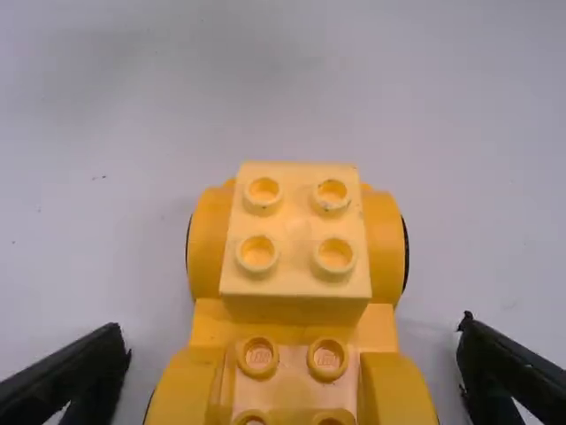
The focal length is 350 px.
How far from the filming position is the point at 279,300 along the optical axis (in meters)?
0.075

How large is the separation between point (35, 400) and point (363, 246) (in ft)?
0.234

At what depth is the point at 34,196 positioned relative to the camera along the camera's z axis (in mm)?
133

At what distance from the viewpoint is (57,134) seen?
15.2 cm

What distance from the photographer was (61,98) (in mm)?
166

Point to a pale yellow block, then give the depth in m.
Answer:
[296,257], 0.078 m

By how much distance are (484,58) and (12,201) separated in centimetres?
23.7

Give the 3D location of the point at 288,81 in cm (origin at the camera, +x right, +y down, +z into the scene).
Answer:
(-0.1, -6.9, 17.5)

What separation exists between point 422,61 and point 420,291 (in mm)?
136

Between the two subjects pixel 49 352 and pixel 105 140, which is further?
pixel 105 140

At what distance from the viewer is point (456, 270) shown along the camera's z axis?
118mm

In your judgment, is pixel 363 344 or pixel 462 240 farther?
pixel 462 240

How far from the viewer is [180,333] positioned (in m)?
0.105

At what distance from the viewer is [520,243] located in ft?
0.407

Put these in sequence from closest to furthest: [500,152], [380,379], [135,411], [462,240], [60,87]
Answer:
[380,379], [135,411], [462,240], [500,152], [60,87]

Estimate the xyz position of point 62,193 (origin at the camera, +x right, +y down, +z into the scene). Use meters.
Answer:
(-0.089, -0.009, 0.134)

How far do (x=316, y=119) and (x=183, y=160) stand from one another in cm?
6.3

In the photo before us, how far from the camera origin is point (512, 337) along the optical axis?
10.5 cm
